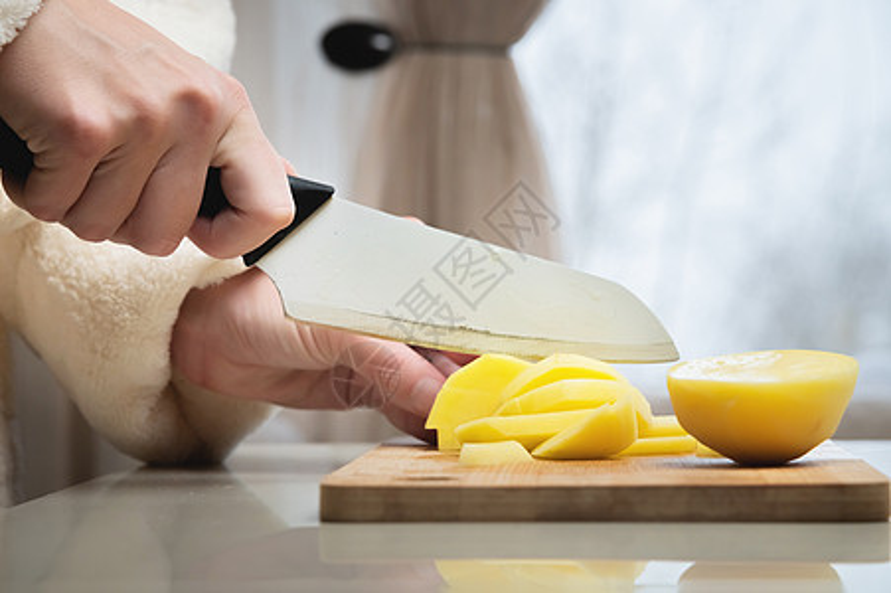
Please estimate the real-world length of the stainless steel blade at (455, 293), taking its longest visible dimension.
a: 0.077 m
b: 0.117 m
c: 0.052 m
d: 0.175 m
d: 0.175 m
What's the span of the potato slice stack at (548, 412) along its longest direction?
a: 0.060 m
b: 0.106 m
b: 0.106 m
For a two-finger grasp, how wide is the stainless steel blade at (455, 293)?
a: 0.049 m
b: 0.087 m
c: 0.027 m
a: 0.049 m
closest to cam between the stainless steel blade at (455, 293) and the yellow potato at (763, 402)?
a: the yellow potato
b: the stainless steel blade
a: the yellow potato
